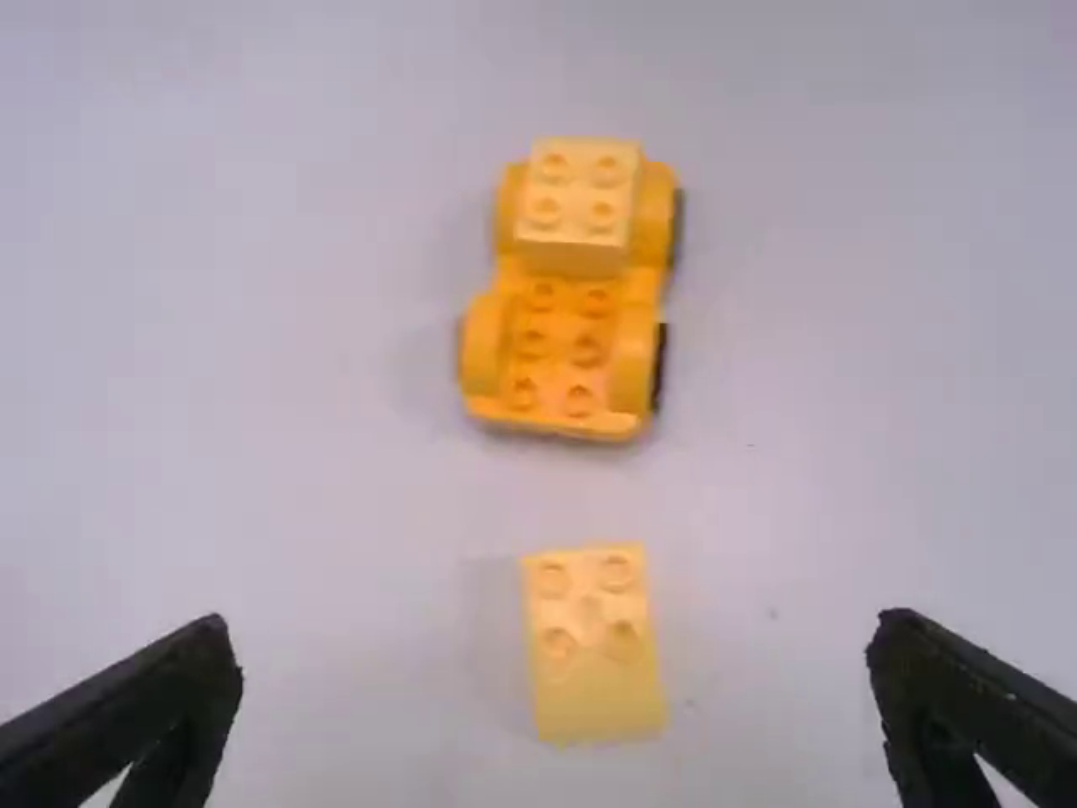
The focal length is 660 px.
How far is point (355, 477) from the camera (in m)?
0.207
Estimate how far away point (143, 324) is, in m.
0.237
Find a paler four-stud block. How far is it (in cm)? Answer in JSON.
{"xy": [578, 211], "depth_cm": 18.6}
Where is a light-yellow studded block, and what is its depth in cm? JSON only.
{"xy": [576, 246], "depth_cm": 18.4}
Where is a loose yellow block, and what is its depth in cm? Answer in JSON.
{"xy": [598, 691], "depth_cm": 15.9}
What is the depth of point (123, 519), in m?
0.211
